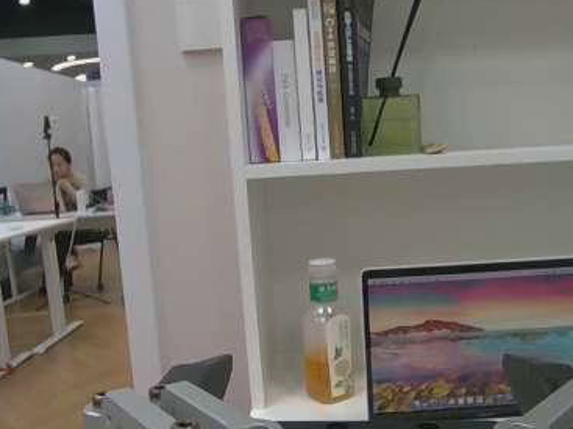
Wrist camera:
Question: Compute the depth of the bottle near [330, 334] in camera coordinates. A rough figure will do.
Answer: ~85 centimeters.

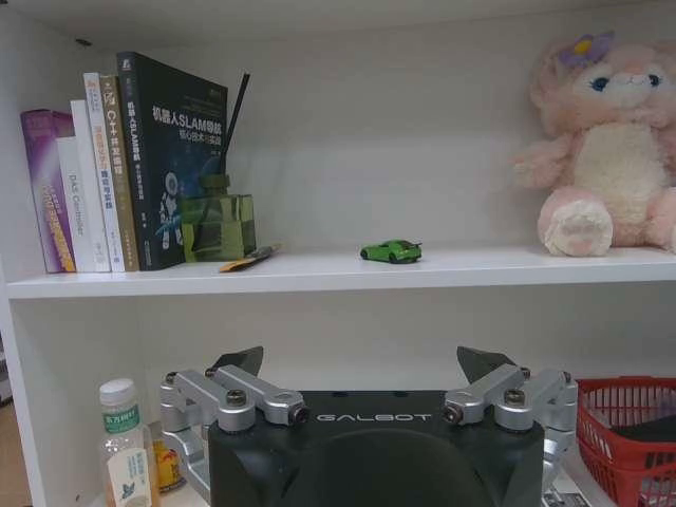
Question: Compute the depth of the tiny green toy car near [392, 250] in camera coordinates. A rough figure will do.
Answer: ~47 centimeters.

